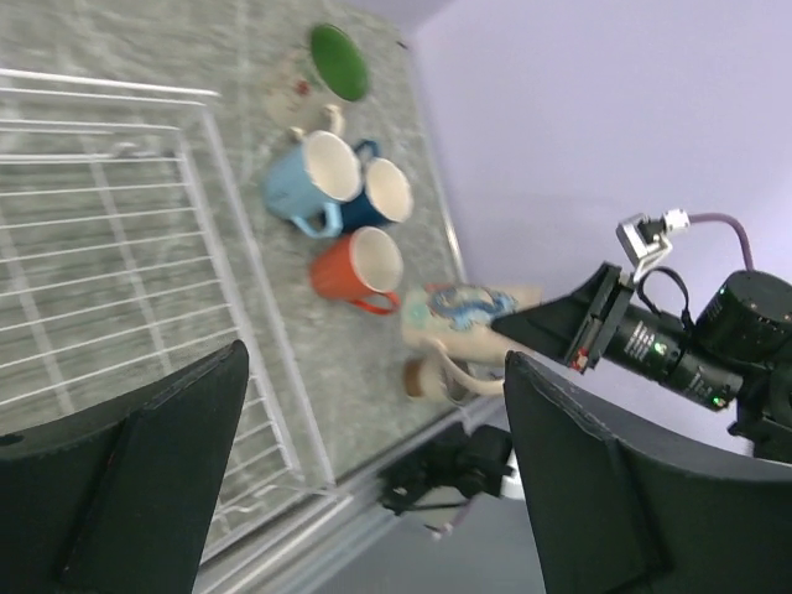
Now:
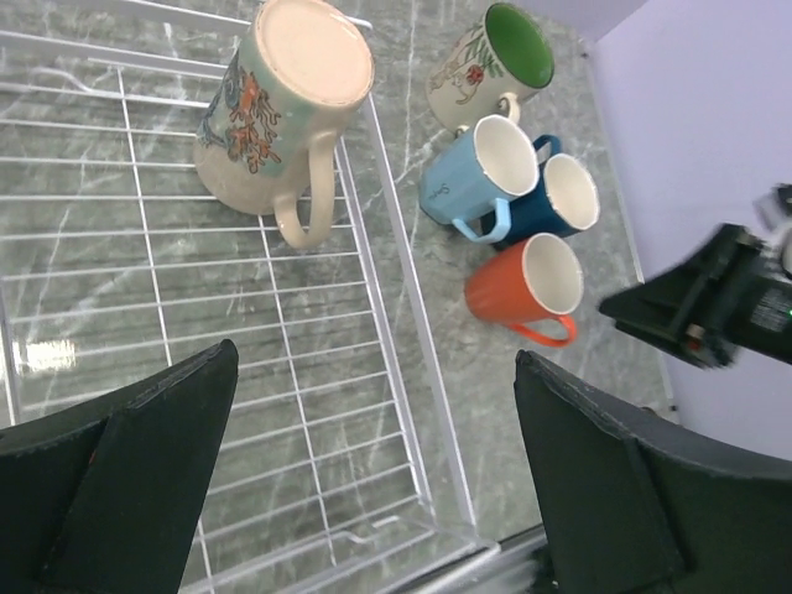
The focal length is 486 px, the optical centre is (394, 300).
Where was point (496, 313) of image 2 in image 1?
[335, 293]
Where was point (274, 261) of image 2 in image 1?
[135, 272]
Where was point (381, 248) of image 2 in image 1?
[232, 246]
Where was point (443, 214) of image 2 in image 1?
[284, 212]
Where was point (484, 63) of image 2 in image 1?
[310, 80]
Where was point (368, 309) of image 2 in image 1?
[225, 303]
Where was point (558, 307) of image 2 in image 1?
[383, 287]
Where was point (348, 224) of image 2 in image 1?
[199, 231]
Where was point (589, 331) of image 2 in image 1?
[414, 294]
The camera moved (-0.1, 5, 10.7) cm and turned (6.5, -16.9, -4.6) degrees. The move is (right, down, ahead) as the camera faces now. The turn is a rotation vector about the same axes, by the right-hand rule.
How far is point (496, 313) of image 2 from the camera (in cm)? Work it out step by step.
In image 1: (335, 293)
Lens distortion: small
With the camera's turn undone = (335, 293) rotated by (-6.5, 16.9, 4.6) degrees = (478, 350)
Parallax in y = 350 - 313 = 37 px
Pixels from centre = 350 - 300 = 50 px
Depth = (focal length × move down - pixels from centre × move ahead) / parallax = (486 × 5 - 50 × 10.7) / 37 = (2430 - 535) / 37 = 1895 / 37 = 51.2 cm
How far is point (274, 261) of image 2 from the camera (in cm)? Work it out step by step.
In image 1: (135, 272)
Lens distortion: small
With the camera's turn undone = (135, 272) rotated by (-6.5, 16.9, 4.6) degrees = (299, 314)
Parallax in y = 314 - 261 = 53 px
Pixels from centre = 314 - 300 = 14 px
Depth = (focal length × move down - pixels from centre × move ahead) / parallax = (486 × 5 - 14 × 10.7) / 53 = (2430 - 149.8) / 53 = 2280.2 / 53 = 43.0 cm
